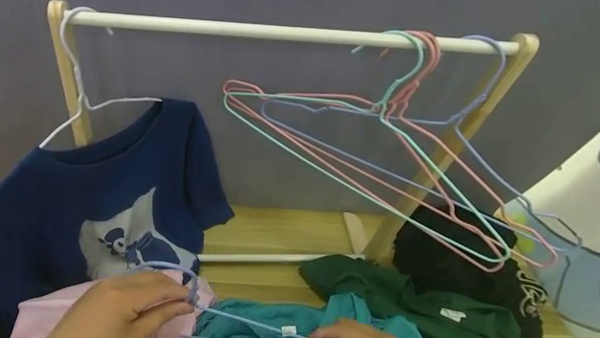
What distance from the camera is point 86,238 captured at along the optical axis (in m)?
0.539

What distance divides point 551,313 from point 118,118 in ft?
2.454

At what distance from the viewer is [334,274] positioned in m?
0.663

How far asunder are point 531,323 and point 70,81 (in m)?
0.707

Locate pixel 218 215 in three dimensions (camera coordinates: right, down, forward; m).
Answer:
(-0.144, 0.092, 0.758)

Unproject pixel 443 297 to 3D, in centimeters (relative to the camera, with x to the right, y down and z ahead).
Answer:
(20.7, 21.2, 69.9)

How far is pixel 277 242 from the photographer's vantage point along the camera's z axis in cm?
76.9

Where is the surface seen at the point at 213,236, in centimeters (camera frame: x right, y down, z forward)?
(-15.0, 13.1, 74.0)

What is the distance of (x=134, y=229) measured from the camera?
2.013 feet

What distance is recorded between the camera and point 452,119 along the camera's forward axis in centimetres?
48.8

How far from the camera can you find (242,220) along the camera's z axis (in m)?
0.781

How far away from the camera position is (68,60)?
377 mm

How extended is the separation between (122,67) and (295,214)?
17.26 inches

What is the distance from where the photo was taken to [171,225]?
2.256 feet

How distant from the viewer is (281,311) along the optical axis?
25.11 inches

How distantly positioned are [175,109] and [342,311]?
1.232 feet
